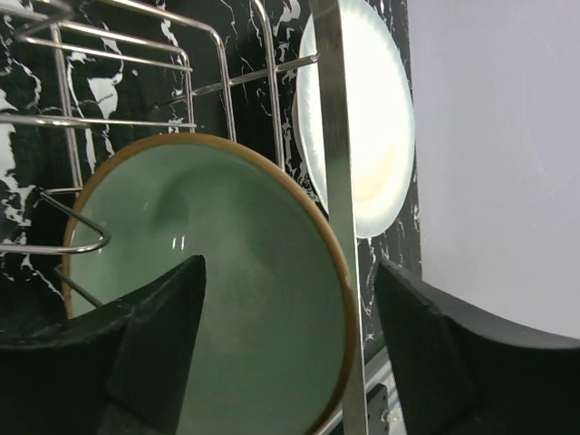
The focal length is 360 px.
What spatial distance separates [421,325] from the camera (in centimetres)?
9.8

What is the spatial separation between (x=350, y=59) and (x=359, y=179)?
11.4cm

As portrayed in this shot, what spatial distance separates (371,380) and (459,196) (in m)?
0.300

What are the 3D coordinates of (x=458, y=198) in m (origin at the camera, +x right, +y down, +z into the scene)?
(0.250, -0.034, 0.536)

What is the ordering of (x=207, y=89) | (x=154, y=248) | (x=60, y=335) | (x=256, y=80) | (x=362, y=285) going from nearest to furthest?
(x=60, y=335) → (x=154, y=248) → (x=207, y=89) → (x=256, y=80) → (x=362, y=285)

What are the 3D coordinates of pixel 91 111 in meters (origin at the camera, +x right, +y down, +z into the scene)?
(-0.103, -0.056, 0.180)

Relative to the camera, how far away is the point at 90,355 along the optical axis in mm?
67

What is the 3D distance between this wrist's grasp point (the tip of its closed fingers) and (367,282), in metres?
0.274

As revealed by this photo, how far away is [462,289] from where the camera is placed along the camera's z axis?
560 millimetres

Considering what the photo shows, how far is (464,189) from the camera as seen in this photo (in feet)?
1.731

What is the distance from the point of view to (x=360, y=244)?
1.279ft

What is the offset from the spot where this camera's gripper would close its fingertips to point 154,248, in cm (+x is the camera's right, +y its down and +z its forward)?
(-6.1, -0.7, 1.1)

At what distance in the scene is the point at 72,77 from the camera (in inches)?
6.82

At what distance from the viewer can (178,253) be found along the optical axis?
16.1cm

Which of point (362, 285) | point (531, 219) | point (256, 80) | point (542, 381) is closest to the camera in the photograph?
point (542, 381)

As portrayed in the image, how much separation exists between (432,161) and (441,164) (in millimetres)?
14

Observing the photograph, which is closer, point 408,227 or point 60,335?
point 60,335

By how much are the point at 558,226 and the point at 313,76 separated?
0.414m

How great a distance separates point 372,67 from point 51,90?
285 mm

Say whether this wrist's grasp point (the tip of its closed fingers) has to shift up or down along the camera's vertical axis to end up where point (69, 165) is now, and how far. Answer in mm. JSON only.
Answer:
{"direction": "up", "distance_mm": 47}

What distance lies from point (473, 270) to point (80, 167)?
54.2 cm

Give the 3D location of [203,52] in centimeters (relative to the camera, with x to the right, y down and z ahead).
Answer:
(-5.9, -11.1, 23.1)

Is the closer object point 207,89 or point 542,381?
point 542,381

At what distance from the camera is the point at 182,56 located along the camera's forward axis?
0.720 ft

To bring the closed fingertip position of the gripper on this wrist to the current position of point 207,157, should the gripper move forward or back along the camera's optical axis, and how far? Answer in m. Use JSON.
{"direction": "back", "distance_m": 0.019}

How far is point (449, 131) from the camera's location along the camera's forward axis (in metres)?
0.524

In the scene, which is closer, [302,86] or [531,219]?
[302,86]
